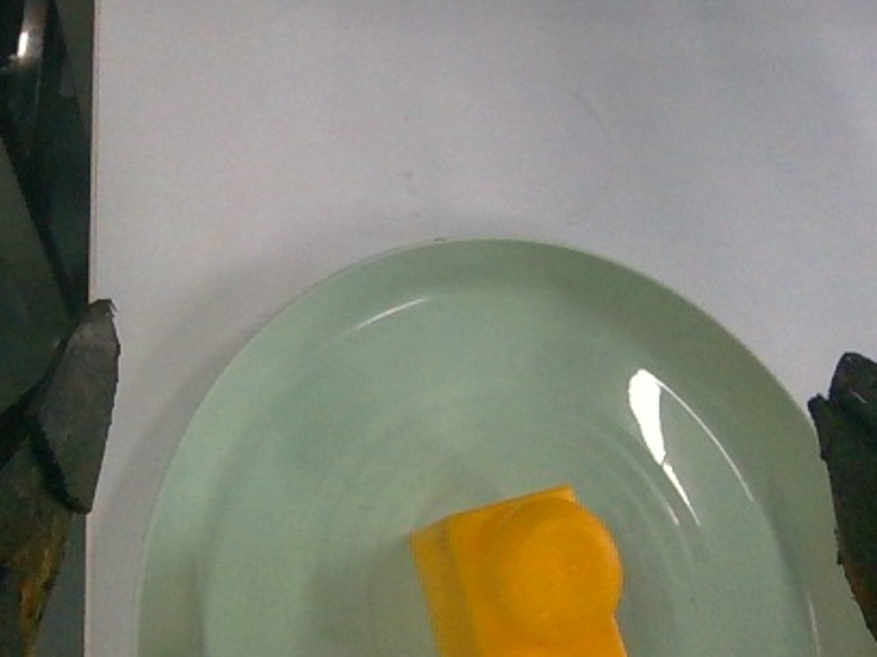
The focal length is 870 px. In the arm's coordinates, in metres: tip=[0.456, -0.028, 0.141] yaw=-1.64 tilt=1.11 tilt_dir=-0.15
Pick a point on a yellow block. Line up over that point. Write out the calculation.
Yellow block: at (535, 606)
Spot straight below the gripper: (341, 582)
Error right in the image ≈ 0.031 m
Error up in the image ≈ -0.012 m
Image right, in the arm's axes = (cos(yaw), sin(yaw)) = (cos(-1.64), sin(-1.64)) = (-0.069, -0.998)
Image up, in the arm's axes = (-sin(yaw), cos(yaw)) = (0.998, -0.069)
Move = error right × image right + error up × image up = 0.031 × (-0.069, -0.998) + (-0.012) × (0.998, -0.069) = (-0.014, -0.030) m
Goal = tip + move = (0.456, -0.028) + (-0.014, -0.030) = (0.442, -0.058) m
Distance to move = √((-0.014)² + (-0.030)²) = 0.033 m
Already lined up (within 0.02 m)? 0.033 ≥ 0.02, so no
